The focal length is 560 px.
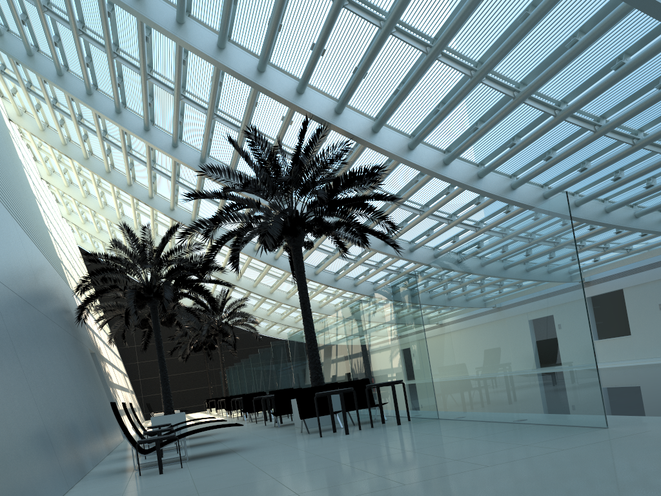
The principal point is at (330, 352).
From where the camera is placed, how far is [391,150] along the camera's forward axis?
13.2m

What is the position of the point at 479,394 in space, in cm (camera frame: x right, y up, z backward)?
(225, -63, -848)

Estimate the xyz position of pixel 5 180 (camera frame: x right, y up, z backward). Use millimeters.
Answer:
(-8052, 4266, -13942)

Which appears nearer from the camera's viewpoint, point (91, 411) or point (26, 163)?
point (91, 411)

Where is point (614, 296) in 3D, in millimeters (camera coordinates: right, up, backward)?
(12400, 2447, -24599)

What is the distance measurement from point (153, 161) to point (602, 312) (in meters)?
19.4

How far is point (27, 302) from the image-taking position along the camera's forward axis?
10293mm

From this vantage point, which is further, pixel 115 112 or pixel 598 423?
pixel 115 112

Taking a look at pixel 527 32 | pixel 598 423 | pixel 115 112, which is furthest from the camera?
pixel 115 112

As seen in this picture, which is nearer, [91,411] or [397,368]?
[397,368]

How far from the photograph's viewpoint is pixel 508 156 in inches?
500

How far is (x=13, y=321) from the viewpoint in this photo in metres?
8.44

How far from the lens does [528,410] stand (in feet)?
24.3

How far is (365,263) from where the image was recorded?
74.8 ft

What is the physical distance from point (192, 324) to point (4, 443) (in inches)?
1024

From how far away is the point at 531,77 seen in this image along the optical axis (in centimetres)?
1064

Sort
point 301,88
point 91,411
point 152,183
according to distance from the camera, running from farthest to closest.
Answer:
point 152,183 > point 91,411 > point 301,88

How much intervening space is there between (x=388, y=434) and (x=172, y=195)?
1677cm

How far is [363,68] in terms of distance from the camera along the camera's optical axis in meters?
11.2

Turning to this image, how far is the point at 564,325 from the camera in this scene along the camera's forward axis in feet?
21.5

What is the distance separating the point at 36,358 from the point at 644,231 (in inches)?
595

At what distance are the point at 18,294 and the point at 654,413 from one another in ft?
32.6

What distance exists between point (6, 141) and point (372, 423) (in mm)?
15698
